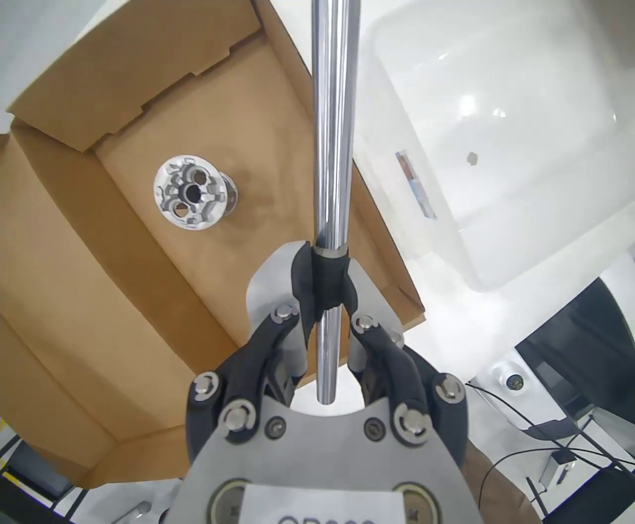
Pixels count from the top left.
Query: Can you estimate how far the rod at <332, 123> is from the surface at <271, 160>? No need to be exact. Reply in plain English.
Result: Measured point to point, the surface at <271, 160> and the rod at <332, 123> are 0.15 meters apart.
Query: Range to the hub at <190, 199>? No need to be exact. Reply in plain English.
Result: The hub at <190, 199> appears at a camera distance of 0.18 meters.
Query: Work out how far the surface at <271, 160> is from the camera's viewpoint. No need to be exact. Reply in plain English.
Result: Measured from the camera, the surface at <271, 160> is 0.23 meters away.
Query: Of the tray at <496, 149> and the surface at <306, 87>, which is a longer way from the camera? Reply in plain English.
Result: Of the tray at <496, 149> and the surface at <306, 87>, the one with the larger depth is the tray at <496, 149>.
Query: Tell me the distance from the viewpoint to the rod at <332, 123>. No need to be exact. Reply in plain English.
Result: In this image, the depth of the rod at <332, 123> is roughly 0.09 meters.
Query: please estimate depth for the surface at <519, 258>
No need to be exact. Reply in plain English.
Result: The depth at the surface at <519, 258> is 0.27 meters.
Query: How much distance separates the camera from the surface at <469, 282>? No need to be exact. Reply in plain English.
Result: From where the picture was taken, the surface at <469, 282> is about 0.28 meters away.
